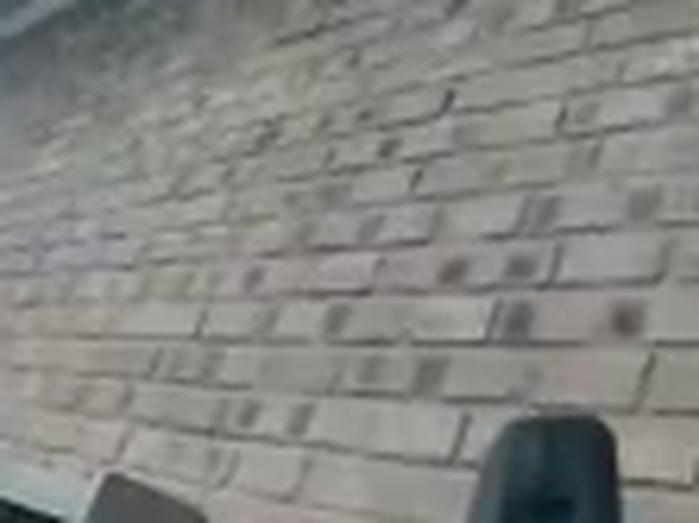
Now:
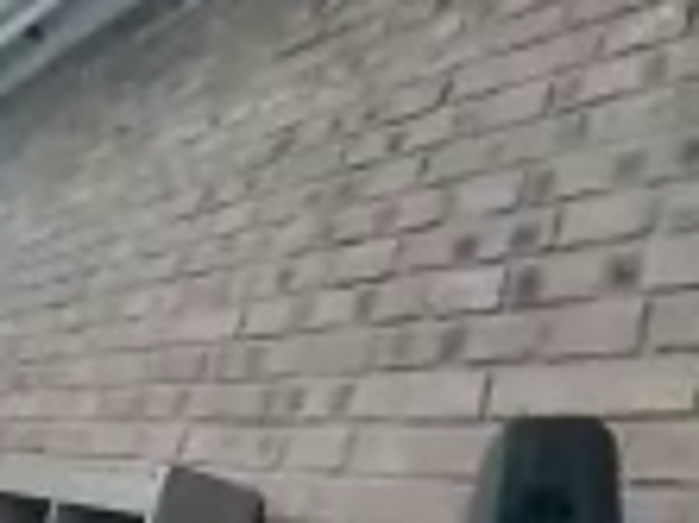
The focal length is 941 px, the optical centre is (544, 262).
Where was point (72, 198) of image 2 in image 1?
[40, 167]
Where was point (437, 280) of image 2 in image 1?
[419, 303]
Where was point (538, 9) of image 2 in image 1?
[557, 25]
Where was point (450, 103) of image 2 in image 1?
[452, 114]
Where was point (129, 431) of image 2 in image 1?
[69, 424]
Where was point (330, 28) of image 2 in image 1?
[331, 20]
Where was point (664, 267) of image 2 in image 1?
[673, 320]
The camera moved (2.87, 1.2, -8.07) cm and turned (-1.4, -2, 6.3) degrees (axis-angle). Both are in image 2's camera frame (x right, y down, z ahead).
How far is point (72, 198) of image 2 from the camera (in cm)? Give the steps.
Match in image 1: (40, 167)
Lens distortion: too large to triangulate
Depth by eye: about 201.9 cm
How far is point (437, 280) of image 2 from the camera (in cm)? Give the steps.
Match in image 1: (419, 303)
Lens distortion: small
Corrected for the turn = (419, 303) rotated by (1.4, 2, -6.3) degrees = (456, 292)
Shift in x = 456 - 437 = 19 px
Pixels from centre = 456 - 544 = -88 px
Depth = (focal length * move right - pixels from centre * move ahead) / shift = (941 * 2.87 - (-88) * (-8.07)) / 19 = (2700.67 - 710.16) / 19 = 1990.51 / 19 = 104.8 cm
